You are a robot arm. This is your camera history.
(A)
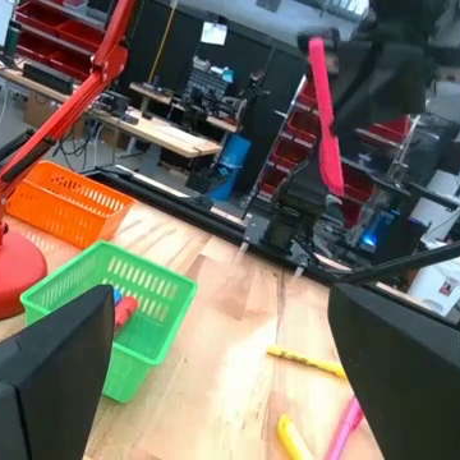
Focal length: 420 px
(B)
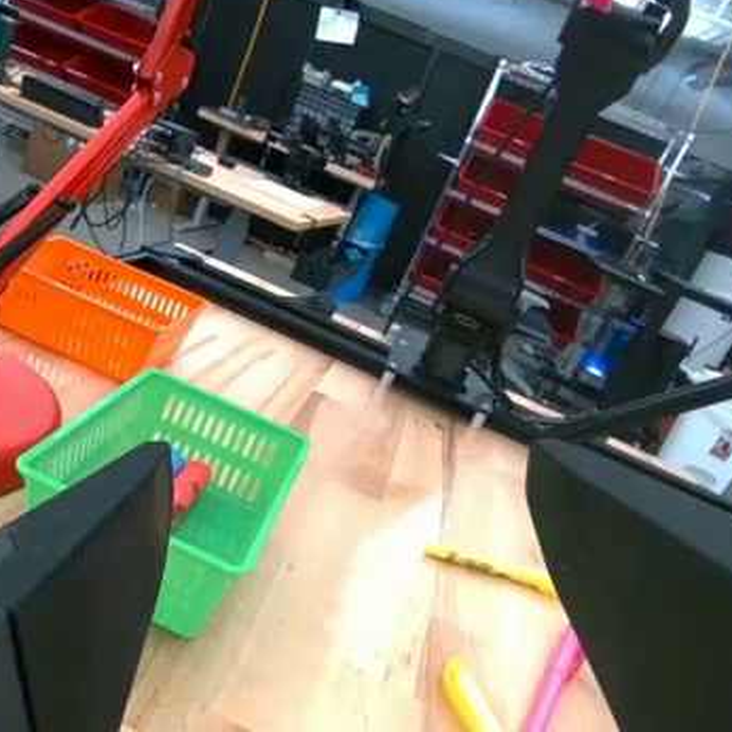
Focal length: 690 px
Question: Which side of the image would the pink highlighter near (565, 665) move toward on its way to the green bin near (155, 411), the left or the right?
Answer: left

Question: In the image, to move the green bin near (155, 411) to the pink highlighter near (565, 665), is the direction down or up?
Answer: down

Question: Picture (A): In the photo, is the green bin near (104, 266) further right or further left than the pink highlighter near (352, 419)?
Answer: left

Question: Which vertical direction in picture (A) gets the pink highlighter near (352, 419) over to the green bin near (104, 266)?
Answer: up

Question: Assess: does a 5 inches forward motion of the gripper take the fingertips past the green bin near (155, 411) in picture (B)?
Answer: no

